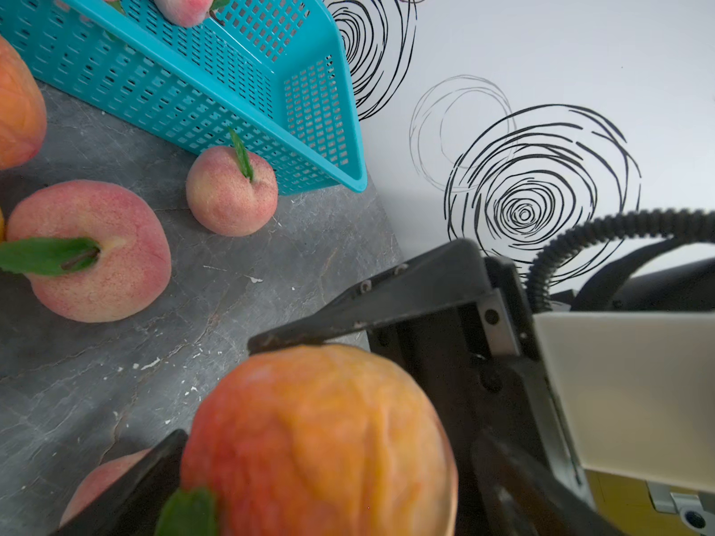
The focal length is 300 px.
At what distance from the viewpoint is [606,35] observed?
1.639ft

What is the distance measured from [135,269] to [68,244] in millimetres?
31

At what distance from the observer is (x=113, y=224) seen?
153 mm

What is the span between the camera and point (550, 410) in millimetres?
105

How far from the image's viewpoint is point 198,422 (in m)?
0.07

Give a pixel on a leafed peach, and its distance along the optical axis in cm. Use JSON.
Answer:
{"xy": [232, 190], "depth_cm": 23.7}

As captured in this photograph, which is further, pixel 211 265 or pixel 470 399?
pixel 211 265

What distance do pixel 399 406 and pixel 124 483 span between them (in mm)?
67

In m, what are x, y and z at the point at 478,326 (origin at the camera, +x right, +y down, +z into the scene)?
(0.048, 0.022, 0.124)

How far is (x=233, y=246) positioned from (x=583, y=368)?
286 mm

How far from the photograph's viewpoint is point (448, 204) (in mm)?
669

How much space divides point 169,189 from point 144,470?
0.25 meters

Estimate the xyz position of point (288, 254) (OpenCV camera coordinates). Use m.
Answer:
(-0.087, -0.015, 0.369)

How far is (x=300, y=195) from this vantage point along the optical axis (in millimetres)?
424

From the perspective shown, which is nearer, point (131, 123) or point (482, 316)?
point (482, 316)

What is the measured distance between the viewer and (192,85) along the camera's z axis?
185 mm

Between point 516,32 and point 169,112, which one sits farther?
point 516,32

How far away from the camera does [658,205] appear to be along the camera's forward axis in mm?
548
